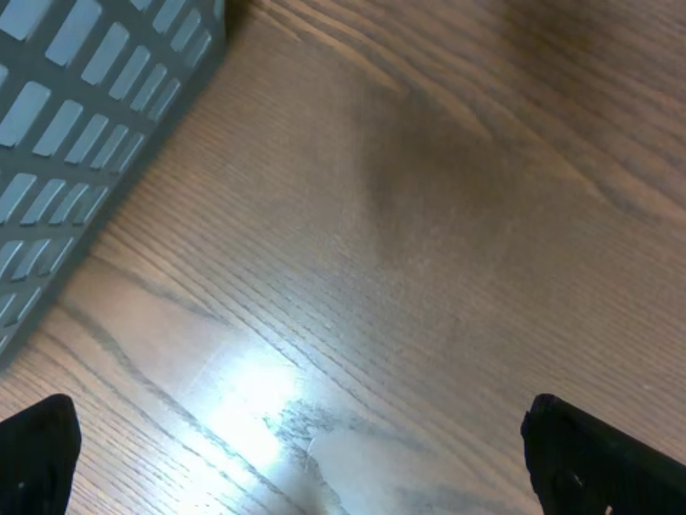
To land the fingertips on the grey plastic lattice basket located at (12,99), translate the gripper 10 centimeters left, 5 centimeters up and 10 centimeters forward.
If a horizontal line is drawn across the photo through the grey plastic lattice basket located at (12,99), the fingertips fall below it.
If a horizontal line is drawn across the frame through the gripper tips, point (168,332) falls above it.
